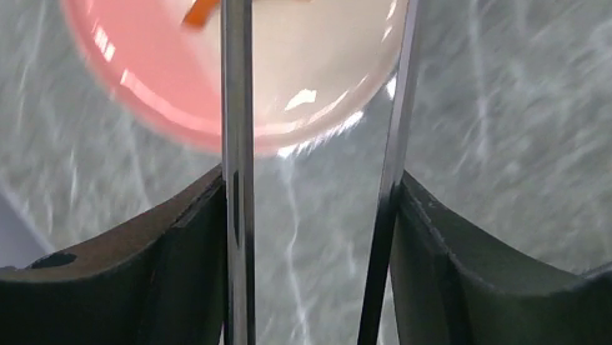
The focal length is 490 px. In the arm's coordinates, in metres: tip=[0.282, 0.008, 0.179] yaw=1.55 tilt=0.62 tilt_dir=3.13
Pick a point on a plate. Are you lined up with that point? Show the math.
Plate: at (327, 46)
Spot straight below the gripper: (327, 75)
Error right in the image: about 0.001 m
Error up in the image: about 0.018 m
Image right, in the arm's axes = (cos(yaw), sin(yaw)) = (cos(1.55), sin(1.55)) = (0.021, 1.000)
Image up, in the arm's axes = (-sin(yaw), cos(yaw)) = (-1.000, 0.021)
Move = error right * image right + error up * image up = 0.001 * (0.021, 1.000) + 0.018 * (-1.000, 0.021) = (-0.018, 0.001) m
New position = tip + move = (0.282, 0.008) + (-0.018, 0.001) = (0.264, 0.009) m
Length of the move = sqrt((-0.018)^2 + 0.001^2) = 0.018 m
Lined up (within 0.02 m)? 0.018 < 0.02, so yes
